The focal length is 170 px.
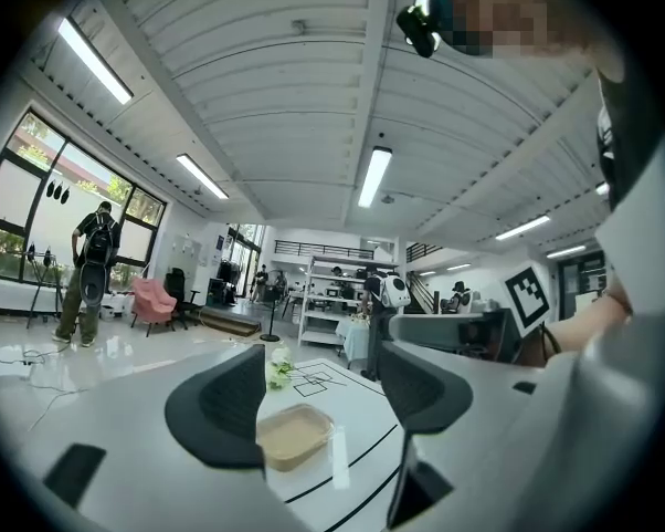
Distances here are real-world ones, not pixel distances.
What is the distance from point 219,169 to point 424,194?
3.51 m

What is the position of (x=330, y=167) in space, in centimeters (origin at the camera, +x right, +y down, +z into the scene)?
(-1.7, -142.0, 219.7)

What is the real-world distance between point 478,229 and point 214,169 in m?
5.54

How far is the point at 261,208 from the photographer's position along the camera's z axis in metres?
3.46

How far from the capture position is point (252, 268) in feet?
15.35

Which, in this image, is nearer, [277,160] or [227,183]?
[277,160]

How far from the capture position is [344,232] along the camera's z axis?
386.4cm

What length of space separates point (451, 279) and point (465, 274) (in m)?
0.54

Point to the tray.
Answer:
(294,434)

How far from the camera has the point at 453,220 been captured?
3.06 m

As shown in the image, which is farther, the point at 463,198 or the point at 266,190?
the point at 266,190

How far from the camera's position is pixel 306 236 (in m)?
4.90

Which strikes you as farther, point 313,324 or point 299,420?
point 313,324

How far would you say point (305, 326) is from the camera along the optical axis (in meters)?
3.36

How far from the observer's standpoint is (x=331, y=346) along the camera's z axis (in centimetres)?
300.7

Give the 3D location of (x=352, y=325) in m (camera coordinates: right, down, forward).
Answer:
(0.310, 0.897, 2.410)

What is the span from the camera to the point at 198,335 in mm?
2206

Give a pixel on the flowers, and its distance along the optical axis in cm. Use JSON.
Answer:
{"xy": [278, 371], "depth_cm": 46.3}

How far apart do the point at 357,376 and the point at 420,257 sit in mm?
5970
